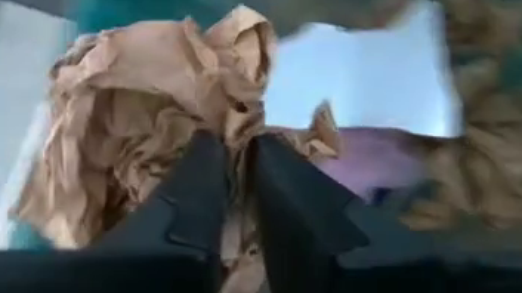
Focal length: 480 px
Suppose the picture were reflected as in a mirror. Where would the gripper sit relative to the purple crumple at pixel (373, 160), right or left?
Right.

In a camera frame with z pointing forward, is the z-offset from the brown paper wad at pixel (138, 101) to the purple crumple at pixel (373, 160) positive or negative?
Positive.

If a detector's box for the brown paper wad at pixel (138, 101) landed squarely on the purple crumple at pixel (373, 160), is the box displaced to the left or right of where it belongs?
Right.

At a constant speed, which of the purple crumple at pixel (373, 160) or the brown paper wad at pixel (138, 101) would the camera reach later if heading straight for it?
The purple crumple.

